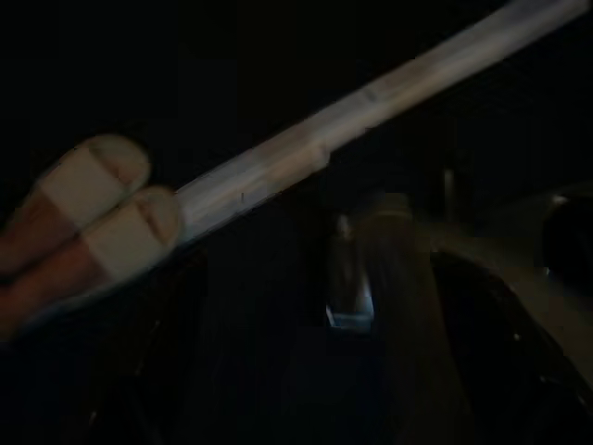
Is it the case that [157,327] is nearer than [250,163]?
Yes

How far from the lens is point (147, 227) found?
1.648 feet

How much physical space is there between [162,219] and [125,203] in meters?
0.051

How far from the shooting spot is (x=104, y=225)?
0.487m

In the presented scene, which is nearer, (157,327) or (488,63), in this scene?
(157,327)

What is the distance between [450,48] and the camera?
591 millimetres

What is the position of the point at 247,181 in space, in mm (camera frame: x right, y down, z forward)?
(-79, -62, 578)

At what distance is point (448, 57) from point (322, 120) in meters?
0.225

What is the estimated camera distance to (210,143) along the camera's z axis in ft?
1.855

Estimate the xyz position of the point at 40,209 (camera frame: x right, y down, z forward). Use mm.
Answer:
(-334, -16, 483)

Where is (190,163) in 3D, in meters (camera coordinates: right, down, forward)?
(-0.163, -0.087, 0.564)

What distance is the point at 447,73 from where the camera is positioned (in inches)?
23.39

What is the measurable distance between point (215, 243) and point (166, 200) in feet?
0.333

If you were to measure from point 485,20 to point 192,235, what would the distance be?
567mm

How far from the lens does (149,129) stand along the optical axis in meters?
0.552

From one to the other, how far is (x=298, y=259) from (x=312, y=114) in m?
0.224

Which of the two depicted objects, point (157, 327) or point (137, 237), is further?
point (137, 237)

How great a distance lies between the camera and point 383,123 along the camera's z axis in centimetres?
59.1

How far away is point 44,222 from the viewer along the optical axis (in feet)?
1.563

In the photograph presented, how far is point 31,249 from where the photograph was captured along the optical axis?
0.471 m

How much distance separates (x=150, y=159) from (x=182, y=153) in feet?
0.155
